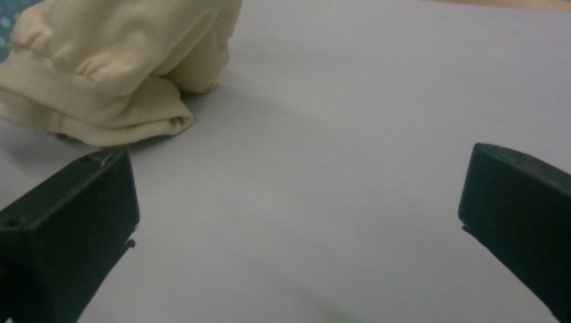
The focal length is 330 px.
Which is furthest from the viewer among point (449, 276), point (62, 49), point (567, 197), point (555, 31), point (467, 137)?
point (555, 31)

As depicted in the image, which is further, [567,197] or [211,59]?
[211,59]

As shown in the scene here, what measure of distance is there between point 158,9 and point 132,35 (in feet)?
0.07

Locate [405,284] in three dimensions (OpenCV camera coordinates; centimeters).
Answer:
(5.3, 5.5, 14.8)

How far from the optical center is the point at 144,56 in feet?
0.64

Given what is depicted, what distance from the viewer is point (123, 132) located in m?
0.22

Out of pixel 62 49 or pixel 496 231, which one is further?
pixel 62 49

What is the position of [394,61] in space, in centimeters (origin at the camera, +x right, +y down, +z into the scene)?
(9.7, -8.9, 29.6)

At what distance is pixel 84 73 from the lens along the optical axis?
19.3 centimetres

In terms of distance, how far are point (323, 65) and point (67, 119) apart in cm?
20.9

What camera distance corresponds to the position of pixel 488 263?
152mm

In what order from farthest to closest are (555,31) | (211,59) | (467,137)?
(555,31)
(211,59)
(467,137)

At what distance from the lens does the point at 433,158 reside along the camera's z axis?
20.5 centimetres

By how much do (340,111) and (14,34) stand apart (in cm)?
22.1

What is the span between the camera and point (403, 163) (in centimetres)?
20.4

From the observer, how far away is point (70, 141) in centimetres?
24.8

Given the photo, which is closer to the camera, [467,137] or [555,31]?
[467,137]

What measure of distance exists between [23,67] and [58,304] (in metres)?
0.20

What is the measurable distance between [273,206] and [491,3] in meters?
0.41

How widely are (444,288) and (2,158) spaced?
0.30m

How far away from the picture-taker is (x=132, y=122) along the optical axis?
0.719ft

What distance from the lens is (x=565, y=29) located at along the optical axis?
12.16 inches

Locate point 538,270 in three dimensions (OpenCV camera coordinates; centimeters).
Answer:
(5.0, 2.2, 6.6)
